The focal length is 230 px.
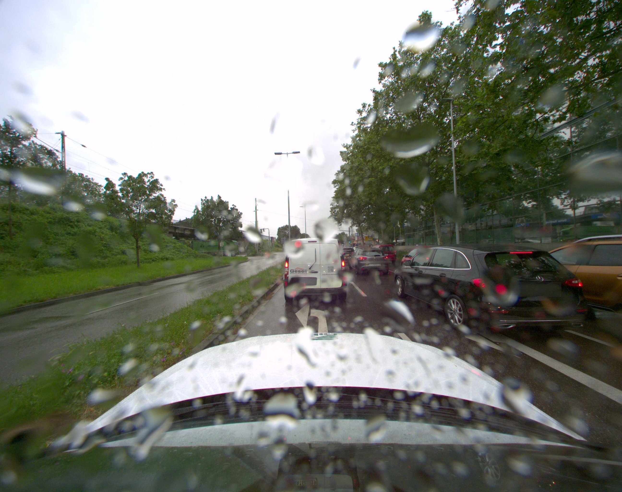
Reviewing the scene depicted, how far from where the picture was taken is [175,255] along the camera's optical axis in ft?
92.4

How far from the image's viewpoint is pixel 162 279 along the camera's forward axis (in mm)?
14349

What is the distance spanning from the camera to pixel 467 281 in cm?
387

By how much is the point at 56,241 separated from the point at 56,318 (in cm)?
1447

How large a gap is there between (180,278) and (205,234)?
50.0ft

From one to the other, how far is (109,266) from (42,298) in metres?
11.4

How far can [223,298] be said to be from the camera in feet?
20.5

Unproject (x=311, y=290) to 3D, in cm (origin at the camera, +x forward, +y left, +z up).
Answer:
(607, 9, -117)

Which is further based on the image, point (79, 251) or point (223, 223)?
point (223, 223)

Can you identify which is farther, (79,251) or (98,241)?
(98,241)

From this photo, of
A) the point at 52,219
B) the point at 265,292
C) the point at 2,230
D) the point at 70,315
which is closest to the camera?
the point at 265,292

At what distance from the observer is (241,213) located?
33.1 m

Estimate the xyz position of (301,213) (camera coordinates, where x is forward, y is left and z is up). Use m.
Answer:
(6.17, 0.37, 0.82)

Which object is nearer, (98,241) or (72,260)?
(72,260)

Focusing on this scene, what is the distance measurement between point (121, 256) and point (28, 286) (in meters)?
12.4

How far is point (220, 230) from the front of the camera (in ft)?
101

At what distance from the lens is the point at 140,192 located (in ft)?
54.1

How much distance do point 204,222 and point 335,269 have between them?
2981 cm

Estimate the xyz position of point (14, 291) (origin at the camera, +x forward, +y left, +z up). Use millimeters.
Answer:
(9030, 11674, -1773)

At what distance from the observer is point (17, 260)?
13983 mm

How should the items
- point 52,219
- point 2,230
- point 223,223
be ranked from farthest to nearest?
point 223,223, point 52,219, point 2,230

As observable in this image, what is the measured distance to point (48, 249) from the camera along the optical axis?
16130 mm

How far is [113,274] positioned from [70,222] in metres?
11.6
